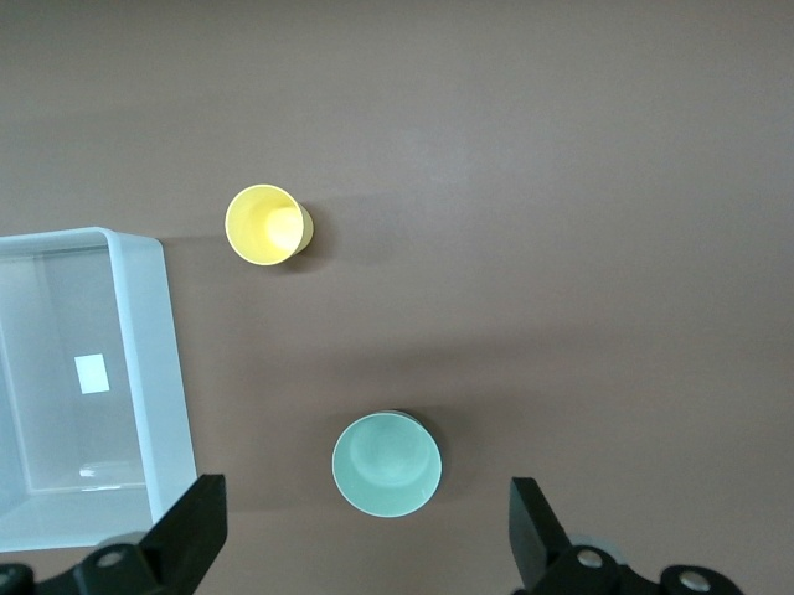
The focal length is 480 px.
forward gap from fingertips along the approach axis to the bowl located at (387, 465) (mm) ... 394
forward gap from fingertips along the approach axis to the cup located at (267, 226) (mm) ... 382
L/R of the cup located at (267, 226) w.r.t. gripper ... left
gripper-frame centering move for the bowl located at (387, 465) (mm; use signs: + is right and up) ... [-6, -166]
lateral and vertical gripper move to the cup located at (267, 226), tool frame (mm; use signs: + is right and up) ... [-139, 115]
